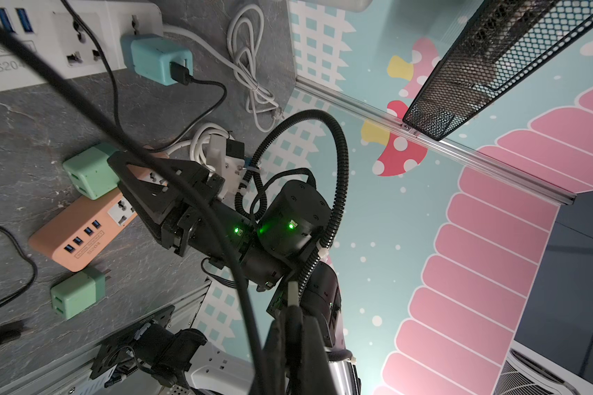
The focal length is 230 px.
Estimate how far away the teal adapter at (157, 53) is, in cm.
20.9
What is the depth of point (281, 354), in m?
0.074
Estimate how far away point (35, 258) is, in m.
0.243
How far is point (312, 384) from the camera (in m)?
0.063
